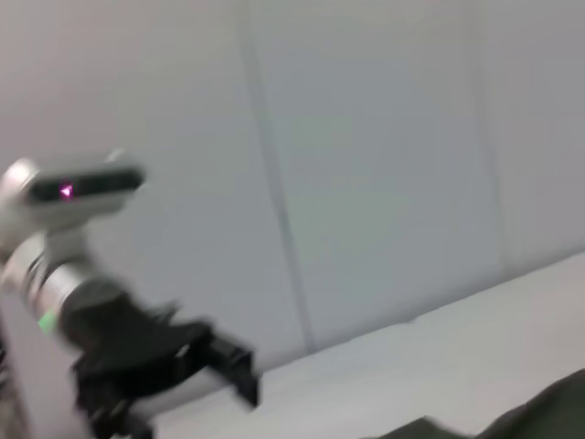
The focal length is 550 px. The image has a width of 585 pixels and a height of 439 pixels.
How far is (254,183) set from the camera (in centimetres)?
82.6

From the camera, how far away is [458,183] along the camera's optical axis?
3.116 feet

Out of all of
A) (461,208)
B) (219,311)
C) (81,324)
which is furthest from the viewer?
(461,208)

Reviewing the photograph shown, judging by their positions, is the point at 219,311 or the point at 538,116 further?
the point at 538,116

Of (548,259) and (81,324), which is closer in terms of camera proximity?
(81,324)

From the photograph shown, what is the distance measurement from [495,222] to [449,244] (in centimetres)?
10.2

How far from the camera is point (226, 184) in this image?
0.81m

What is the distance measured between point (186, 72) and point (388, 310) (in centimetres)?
48.9

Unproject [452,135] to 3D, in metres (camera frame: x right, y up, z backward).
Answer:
(0.262, 0.146, -0.941)

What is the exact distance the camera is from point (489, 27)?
0.95 meters

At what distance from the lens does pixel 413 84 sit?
91.0 centimetres

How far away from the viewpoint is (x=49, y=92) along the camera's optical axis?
0.72 meters

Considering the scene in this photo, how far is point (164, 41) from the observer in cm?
76.7

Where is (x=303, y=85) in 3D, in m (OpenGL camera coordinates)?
(0.009, 0.208, -0.843)

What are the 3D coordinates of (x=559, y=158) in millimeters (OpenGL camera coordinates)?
(477, 116, -1018)

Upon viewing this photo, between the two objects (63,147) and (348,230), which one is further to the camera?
(348,230)

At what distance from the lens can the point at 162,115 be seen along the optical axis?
775mm

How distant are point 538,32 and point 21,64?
2.731ft

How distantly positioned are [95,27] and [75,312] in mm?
453

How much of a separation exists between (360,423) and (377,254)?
34.6cm

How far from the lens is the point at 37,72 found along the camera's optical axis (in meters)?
0.72

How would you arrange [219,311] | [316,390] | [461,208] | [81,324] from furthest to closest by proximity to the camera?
[461,208], [219,311], [316,390], [81,324]

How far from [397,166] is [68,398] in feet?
1.96
